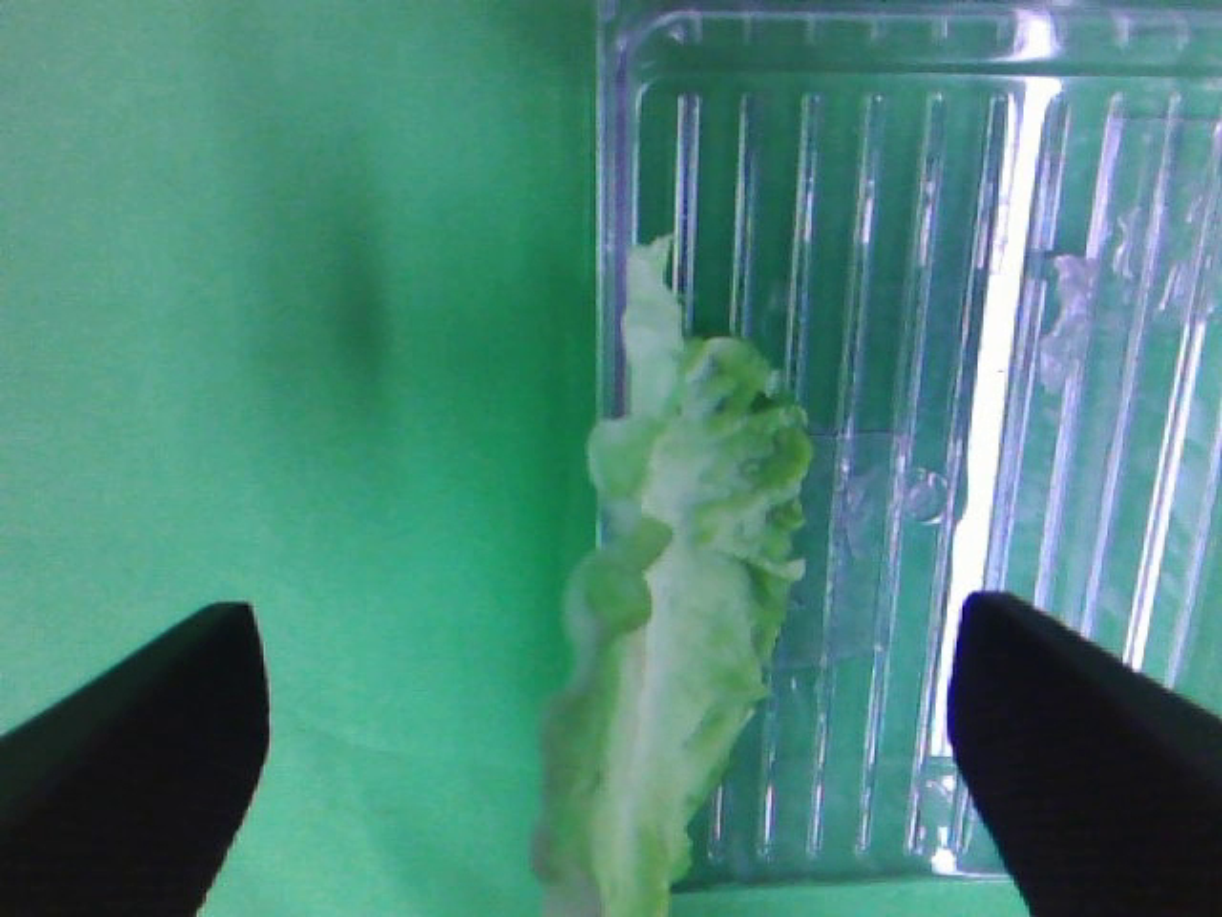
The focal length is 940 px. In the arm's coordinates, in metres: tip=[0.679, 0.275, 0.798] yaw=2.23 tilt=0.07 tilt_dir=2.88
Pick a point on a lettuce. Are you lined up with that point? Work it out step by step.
Lettuce: pixel (676, 606)
Spot straight below the gripper: (583, 470)
Error right in the image ~ 0.019 m
Error up in the image ~ -0.029 m
Image right, in the arm's axes = (cos(yaw), sin(yaw)) = (cos(2.23), sin(2.23)) = (-0.612, 0.790)
Image up, in the arm's axes = (-sin(yaw), cos(yaw)) = (-0.790, -0.612)
Move = error right * image right + error up * image up = 0.019 * (-0.612, 0.790) + (-0.029) * (-0.790, -0.612) = (0.011, 0.033) m
Target = tip + move = (0.679, 0.275) + (0.011, 0.033) = (0.690, 0.308) m
Length of the move = sqrt(0.011**2 + 0.033**2) = 0.035 m
Lined up (within 0.02 m)? 0.035 >= 0.02, so no
